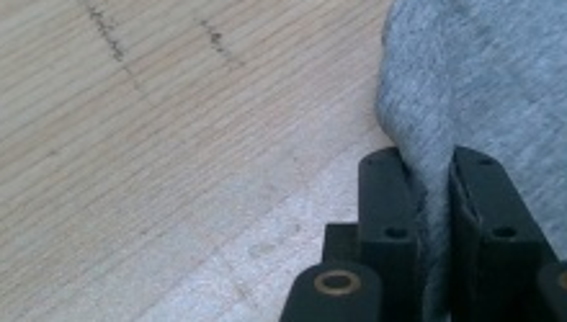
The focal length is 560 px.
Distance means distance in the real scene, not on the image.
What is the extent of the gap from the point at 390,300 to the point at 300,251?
0.046 meters

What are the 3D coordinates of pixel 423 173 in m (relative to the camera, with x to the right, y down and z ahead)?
(0.024, 0.002, 0.093)

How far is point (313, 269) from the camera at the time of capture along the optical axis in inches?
2.93

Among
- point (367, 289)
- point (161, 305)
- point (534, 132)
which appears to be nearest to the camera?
point (367, 289)

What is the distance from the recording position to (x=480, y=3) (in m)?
0.111

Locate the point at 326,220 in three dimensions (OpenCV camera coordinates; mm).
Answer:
(10, 13, 122)

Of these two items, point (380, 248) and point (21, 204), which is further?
point (21, 204)

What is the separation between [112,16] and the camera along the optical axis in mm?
142

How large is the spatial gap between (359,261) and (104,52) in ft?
0.299

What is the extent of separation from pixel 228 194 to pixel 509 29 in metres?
0.069

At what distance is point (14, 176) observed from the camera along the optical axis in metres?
0.134

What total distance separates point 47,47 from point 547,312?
0.126 meters

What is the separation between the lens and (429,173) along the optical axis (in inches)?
3.66

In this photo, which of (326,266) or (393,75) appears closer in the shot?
(326,266)

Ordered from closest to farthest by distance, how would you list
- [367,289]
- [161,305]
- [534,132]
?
[367,289] → [534,132] → [161,305]

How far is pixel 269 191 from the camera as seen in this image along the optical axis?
0.125 meters

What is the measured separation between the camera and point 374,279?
0.232 feet

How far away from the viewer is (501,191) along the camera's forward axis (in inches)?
3.24

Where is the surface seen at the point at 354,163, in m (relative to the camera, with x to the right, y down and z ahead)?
(0.016, 0.001, 0.124)

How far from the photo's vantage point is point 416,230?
0.078 m

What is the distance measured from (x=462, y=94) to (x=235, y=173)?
5.2cm

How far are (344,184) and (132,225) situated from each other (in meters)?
0.047

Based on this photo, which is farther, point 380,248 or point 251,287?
point 251,287
